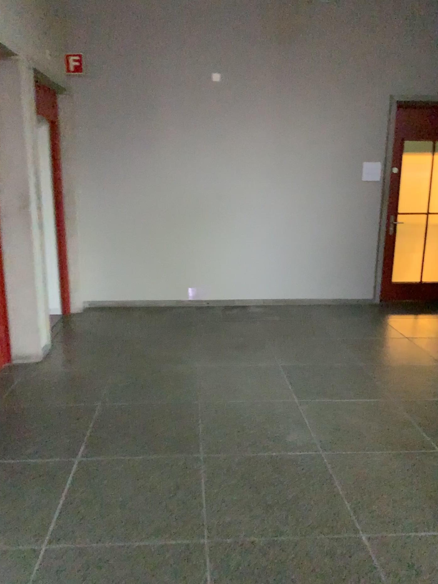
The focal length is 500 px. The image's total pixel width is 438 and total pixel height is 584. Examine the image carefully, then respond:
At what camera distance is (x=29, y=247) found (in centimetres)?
404

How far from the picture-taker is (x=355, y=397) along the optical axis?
355 centimetres

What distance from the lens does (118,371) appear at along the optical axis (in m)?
3.97

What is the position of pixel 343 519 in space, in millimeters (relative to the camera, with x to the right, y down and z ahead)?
(569, 1041, 2291)

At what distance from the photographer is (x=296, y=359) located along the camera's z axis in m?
4.25

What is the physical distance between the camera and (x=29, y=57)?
161 inches

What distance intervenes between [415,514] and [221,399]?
150cm

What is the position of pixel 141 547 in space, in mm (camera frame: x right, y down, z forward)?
(-326, 1076, 2113)

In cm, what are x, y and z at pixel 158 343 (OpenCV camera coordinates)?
(-57, 48, 462)

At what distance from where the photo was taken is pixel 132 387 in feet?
12.0

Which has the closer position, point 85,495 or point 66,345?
point 85,495

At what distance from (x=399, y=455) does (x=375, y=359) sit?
1530 millimetres

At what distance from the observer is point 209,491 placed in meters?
2.48

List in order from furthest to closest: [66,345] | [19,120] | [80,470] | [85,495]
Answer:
1. [66,345]
2. [19,120]
3. [80,470]
4. [85,495]

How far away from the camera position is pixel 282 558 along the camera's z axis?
2.06 metres

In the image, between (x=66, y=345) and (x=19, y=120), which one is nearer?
(x=19, y=120)

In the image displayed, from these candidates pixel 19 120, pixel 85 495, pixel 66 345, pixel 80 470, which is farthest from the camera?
pixel 66 345

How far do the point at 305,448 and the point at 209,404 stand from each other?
799mm

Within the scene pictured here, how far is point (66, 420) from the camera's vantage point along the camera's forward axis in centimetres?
317

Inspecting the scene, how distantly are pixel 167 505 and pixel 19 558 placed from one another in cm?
66

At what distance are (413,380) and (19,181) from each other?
3430mm

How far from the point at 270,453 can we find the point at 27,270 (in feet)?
8.07
